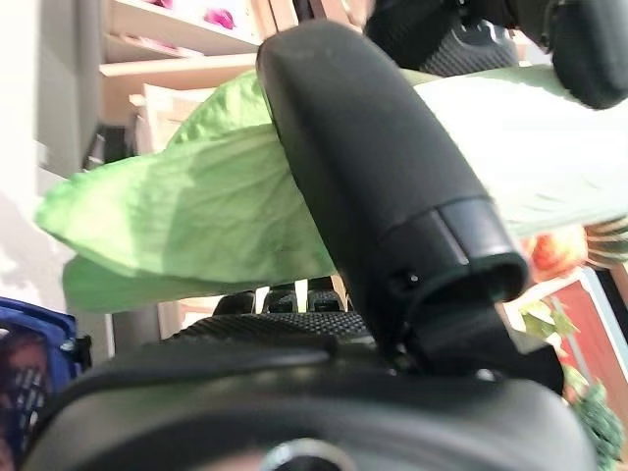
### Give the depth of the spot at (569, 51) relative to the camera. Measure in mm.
114

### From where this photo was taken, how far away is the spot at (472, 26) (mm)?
185

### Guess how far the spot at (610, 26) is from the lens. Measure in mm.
106

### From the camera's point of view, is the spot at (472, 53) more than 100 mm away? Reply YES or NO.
YES

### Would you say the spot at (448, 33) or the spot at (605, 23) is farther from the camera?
spot at (448, 33)

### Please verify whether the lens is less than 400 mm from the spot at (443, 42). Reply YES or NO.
YES

